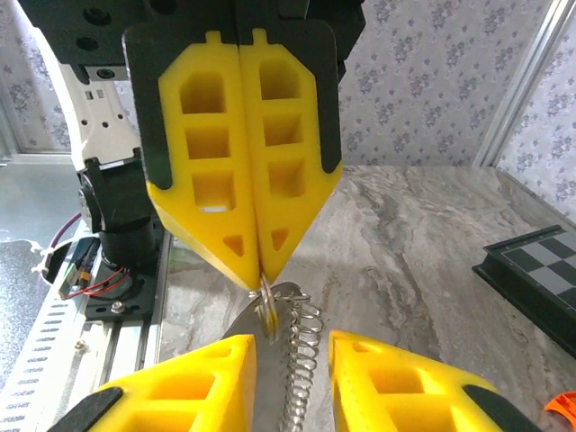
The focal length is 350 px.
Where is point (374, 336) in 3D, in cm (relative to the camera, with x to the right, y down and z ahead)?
(9.9, 13.8, 40.3)

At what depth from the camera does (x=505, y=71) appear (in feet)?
2.459

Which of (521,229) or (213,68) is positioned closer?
(213,68)

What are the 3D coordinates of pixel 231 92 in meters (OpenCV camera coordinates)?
(-0.014, -0.031, 0.086)

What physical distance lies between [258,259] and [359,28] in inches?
3.64

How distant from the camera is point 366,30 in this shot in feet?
2.116

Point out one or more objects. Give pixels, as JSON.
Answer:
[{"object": "keyring", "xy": [300, 360]}]

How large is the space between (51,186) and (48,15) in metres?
0.577

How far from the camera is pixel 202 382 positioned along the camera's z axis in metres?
0.072

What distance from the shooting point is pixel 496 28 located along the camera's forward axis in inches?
27.18

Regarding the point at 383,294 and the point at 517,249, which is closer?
the point at 383,294

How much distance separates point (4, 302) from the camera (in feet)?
1.266

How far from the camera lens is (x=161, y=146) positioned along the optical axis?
83mm

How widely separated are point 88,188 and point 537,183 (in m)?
0.840

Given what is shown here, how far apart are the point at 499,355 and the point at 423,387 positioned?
16.31 inches

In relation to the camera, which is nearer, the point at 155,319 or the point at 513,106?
the point at 155,319

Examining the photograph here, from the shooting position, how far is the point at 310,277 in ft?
1.537

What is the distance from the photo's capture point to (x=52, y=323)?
37.2 cm
